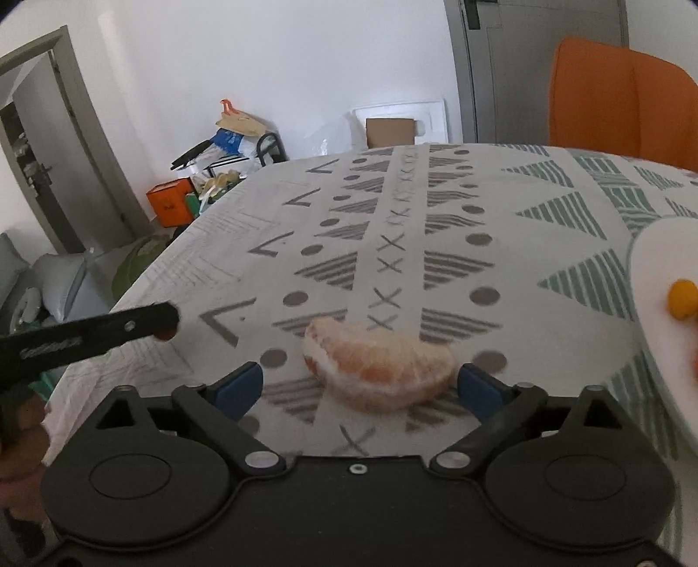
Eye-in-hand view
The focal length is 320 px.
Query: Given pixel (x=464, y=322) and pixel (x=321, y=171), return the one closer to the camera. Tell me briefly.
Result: pixel (x=464, y=322)
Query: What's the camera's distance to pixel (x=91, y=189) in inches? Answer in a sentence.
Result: I'd say 76.3 in.
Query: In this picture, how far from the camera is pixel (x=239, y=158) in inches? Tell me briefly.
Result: 64.2 in or so.
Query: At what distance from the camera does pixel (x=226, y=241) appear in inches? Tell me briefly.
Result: Around 12.6 in.
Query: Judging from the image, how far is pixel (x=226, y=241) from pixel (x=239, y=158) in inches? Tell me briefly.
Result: About 61.5 in.
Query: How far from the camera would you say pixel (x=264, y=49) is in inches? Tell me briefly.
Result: About 52.5 in.
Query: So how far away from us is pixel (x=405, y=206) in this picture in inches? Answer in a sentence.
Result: Pixel (x=405, y=206) sits about 11.1 in away.
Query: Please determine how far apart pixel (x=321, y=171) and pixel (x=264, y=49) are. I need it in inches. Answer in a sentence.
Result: It's about 60.1 in.
